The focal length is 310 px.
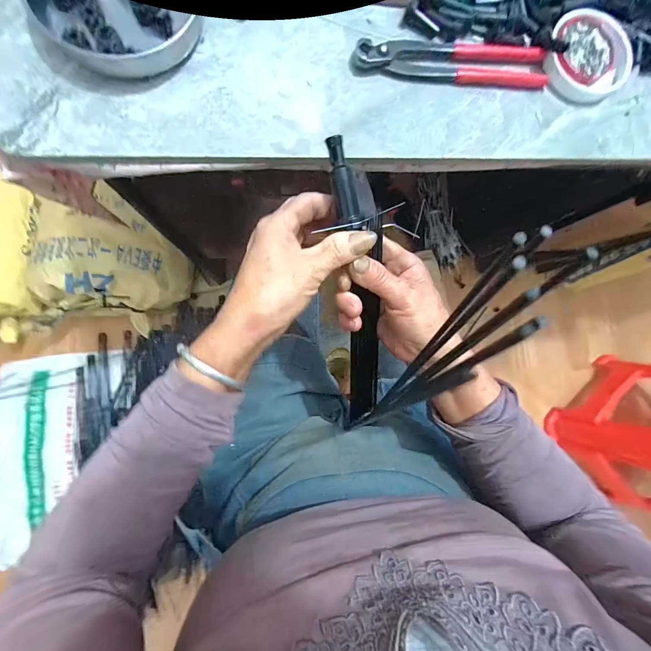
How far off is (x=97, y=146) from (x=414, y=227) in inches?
40.38

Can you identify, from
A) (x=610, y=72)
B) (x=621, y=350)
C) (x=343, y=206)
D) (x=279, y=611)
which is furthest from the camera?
(x=621, y=350)

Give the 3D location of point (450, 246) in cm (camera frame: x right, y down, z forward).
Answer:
(42.9, -27.2, 106.1)

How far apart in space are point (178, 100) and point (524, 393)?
1.376m

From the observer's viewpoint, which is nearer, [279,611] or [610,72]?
[279,611]

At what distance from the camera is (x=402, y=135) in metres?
0.306

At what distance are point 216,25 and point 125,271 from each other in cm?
65.4

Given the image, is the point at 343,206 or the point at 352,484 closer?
the point at 343,206

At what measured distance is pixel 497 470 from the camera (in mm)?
278

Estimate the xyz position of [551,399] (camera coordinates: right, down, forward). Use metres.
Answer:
(0.888, 0.293, 1.216)

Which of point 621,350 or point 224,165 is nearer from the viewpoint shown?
point 224,165

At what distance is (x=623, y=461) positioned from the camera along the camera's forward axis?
39.48 inches

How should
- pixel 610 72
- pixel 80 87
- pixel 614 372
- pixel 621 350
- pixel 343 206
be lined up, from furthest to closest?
pixel 621 350
pixel 614 372
pixel 610 72
pixel 80 87
pixel 343 206

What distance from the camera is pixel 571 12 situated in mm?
323

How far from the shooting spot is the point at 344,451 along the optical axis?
33.0 centimetres

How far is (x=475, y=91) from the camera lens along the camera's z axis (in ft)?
1.038

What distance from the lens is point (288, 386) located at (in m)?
0.425

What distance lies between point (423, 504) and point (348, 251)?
20.6 cm

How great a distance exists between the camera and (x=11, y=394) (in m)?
0.933

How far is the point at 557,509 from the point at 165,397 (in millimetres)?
323

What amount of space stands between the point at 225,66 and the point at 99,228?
654 mm

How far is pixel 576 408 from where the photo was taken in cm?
108.1

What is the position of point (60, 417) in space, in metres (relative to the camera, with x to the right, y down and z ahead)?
(-0.833, 0.290, 0.973)
